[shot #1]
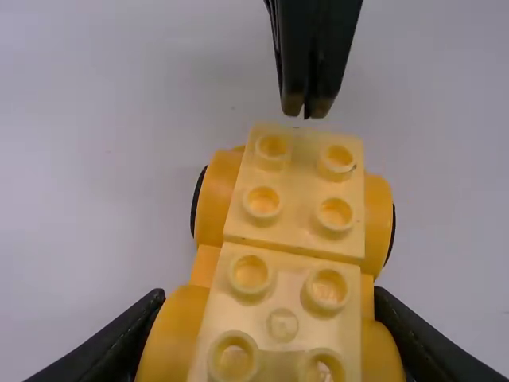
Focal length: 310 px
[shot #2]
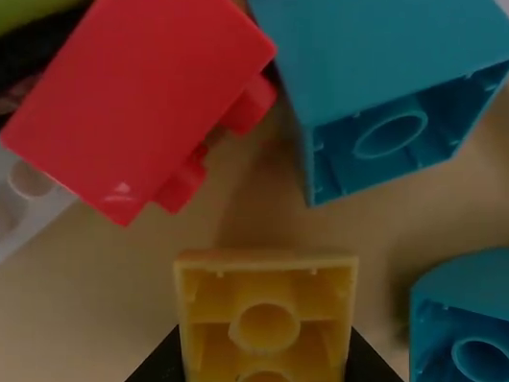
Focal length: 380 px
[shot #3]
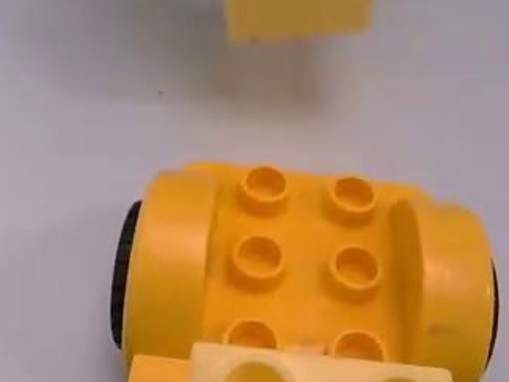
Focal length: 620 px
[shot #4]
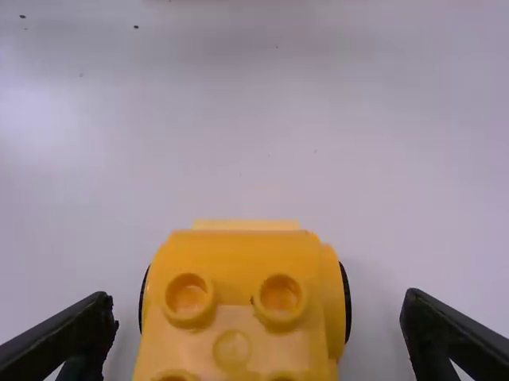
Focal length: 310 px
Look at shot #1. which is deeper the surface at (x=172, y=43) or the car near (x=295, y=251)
the surface at (x=172, y=43)
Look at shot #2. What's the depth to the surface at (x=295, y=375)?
approximately 7.4 centimetres
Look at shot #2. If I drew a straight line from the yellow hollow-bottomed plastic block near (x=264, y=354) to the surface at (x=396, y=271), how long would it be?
approximately 4.1 centimetres
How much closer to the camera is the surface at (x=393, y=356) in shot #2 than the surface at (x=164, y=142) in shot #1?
4.6 centimetres
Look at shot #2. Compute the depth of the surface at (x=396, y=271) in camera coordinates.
approximately 9.3 centimetres
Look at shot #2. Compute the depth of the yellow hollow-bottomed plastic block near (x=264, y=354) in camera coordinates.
approximately 7.4 centimetres
